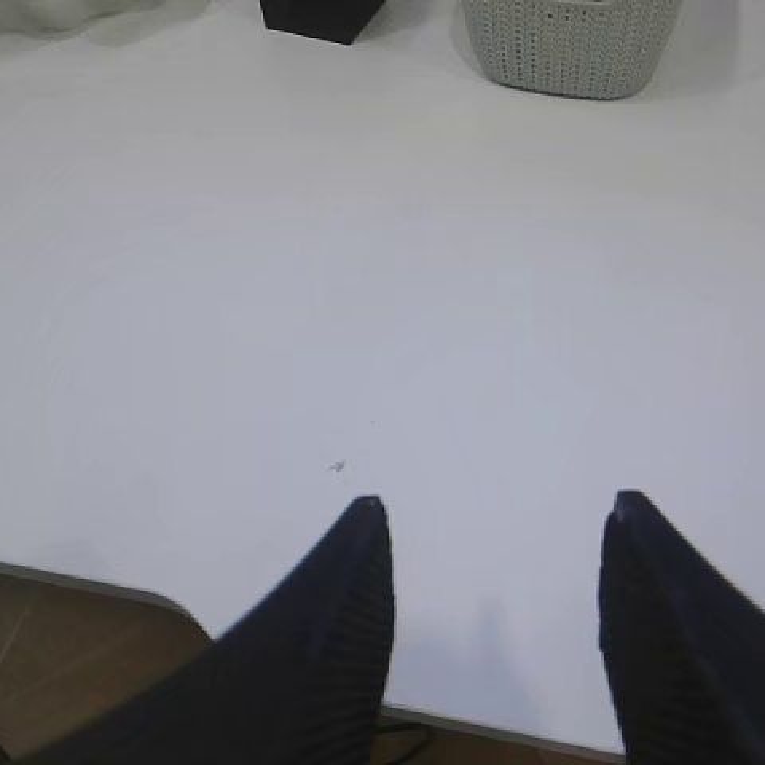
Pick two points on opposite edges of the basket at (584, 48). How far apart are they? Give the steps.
True size ≈ 12.9 cm
Edges: (474, 49), (662, 49)
Size in the image = 662 − 474 = 188 px
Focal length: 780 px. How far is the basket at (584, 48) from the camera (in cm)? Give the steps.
Distance from the camera = focal length × true size / size in the image = 780 × 12.9 / 188 = 53.5 cm
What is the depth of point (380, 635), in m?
0.108
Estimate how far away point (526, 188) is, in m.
0.492
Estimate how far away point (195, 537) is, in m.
0.346
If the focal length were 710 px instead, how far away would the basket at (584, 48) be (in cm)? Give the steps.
Distance from the camera = focal length × true size / size in the image = 710 × 12.9 / 188 = 48.7 cm
